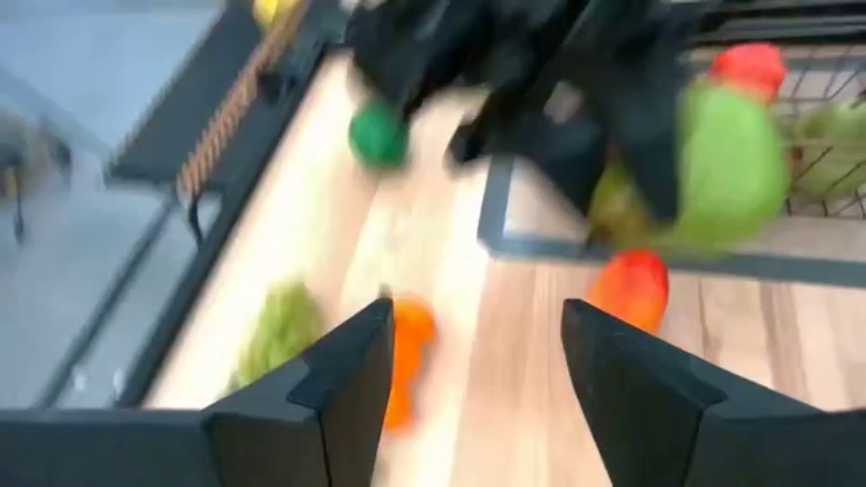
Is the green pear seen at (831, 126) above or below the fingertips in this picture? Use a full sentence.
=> In the picture, the green pear seen at (831, 126) is above the fingertips.
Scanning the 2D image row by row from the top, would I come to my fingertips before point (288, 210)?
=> No.
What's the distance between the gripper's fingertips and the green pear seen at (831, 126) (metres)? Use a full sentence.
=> The distance from the fingertips to the green pear seen at (831, 126) is 0.420 metres.
